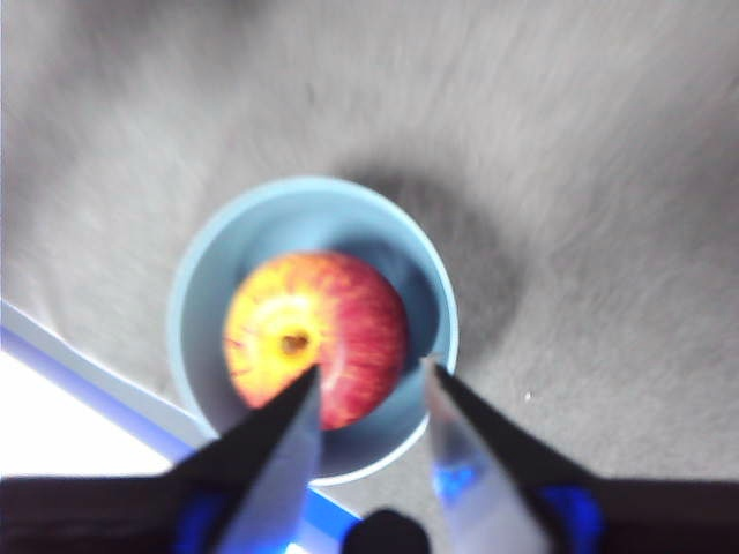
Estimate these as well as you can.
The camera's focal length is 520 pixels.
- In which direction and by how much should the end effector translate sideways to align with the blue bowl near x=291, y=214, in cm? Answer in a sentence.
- The lateral move that lines the hand up with the blue bowl near x=291, y=214 is 3.8 cm left.
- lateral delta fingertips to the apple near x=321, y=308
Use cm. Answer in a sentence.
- Relative to the jaws, the side-to-side position of the apple near x=321, y=308 is 2.1 cm left.
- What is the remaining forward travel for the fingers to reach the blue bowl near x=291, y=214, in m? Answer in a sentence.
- Along the gripper's pointing direction, the blue bowl near x=291, y=214 lies ahead of the fingertips by 0.109 m.
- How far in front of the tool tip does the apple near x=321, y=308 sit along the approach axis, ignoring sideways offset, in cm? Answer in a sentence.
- In the gripper's forward direction, the gap from the tips to the apple near x=321, y=308 measures 5.8 cm.
